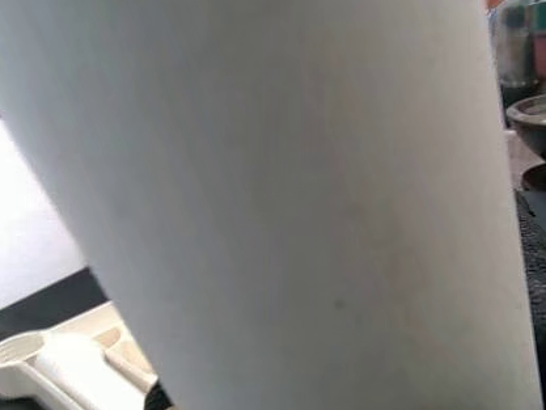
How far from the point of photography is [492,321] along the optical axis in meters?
0.058

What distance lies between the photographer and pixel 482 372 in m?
0.060

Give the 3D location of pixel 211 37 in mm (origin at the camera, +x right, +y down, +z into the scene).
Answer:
(-5, -13, 43)

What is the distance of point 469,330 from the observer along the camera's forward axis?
5.7 centimetres

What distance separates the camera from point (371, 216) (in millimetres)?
49

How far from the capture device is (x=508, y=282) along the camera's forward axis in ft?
0.193

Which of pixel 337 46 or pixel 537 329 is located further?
pixel 537 329

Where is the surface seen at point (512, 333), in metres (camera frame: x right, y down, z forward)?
(0.029, 0.015, 0.061)

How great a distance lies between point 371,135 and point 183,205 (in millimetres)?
18

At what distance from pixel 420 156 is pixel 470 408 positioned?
0.033 meters

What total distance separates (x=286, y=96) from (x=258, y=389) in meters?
0.032

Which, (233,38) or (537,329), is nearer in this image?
(233,38)

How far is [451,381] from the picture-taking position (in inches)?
2.30

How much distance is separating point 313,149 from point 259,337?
0.021m

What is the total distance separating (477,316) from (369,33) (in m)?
0.033

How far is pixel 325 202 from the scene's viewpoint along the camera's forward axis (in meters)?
0.048

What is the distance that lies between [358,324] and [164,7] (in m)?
0.034

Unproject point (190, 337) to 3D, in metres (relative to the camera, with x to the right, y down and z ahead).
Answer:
(-0.009, 0.014, 0.058)

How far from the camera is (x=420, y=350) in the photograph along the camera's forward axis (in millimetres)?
56

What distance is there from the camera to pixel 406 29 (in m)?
0.045
